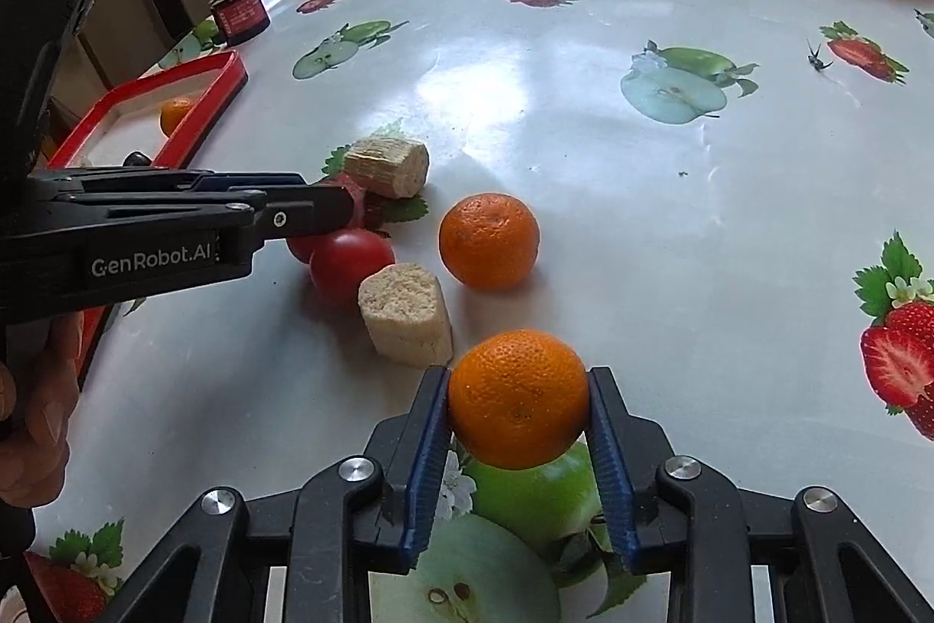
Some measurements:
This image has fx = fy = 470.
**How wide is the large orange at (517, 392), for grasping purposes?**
Just about 1.3 inches.

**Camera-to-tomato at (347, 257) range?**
6.4 inches, roughly.

